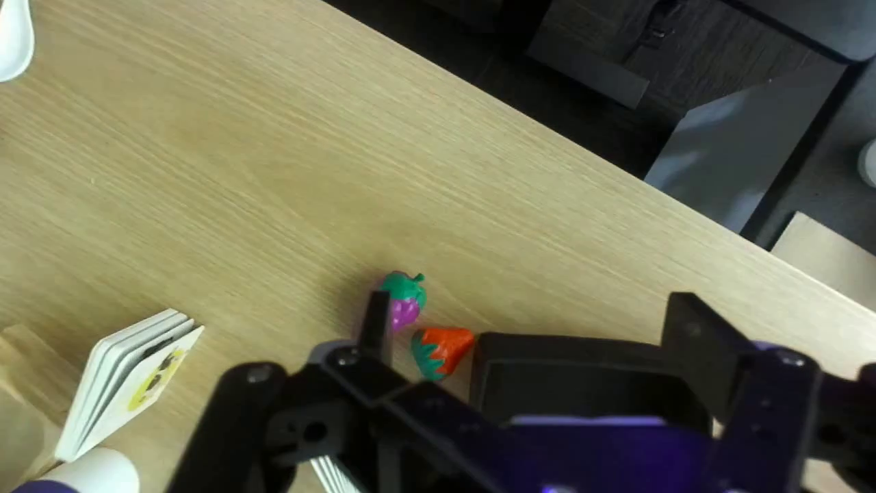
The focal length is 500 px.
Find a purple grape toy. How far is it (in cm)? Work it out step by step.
Position in the image: (402, 286)
Endpoints: (397, 271), (414, 320)
Size in the image = sqrt((414 - 397)^2 + (320 - 271)^2) = 52 px
True size: about 4.2 cm
Distance from the camera = focal length * true size / size in the image = 500 * 4.2 / 52 = 40.4 cm
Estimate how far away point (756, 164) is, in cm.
72.5
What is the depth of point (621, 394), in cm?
42.5
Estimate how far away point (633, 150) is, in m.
1.171
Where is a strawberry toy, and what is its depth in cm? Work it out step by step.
Position in the image: (439, 344)
Endpoints: (413, 354), (465, 354)
Size in the image = 465 - 413 = 52 px
True size: about 4.3 cm
Distance from the camera = focal length * true size / size in the image = 500 * 4.3 / 52 = 41.3 cm
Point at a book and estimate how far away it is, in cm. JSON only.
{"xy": [135, 358], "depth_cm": 34.9}
